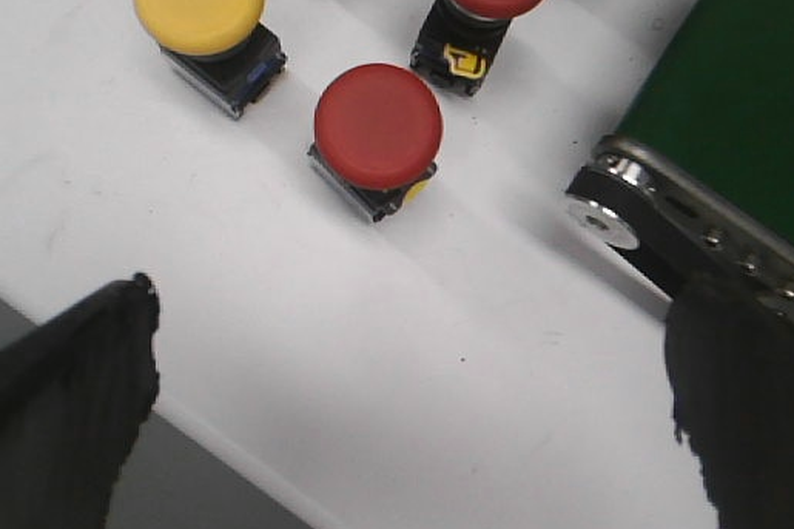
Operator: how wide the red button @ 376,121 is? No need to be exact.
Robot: Maybe 0.04 m.
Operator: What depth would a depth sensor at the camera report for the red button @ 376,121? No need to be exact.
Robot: Approximately 0.22 m.
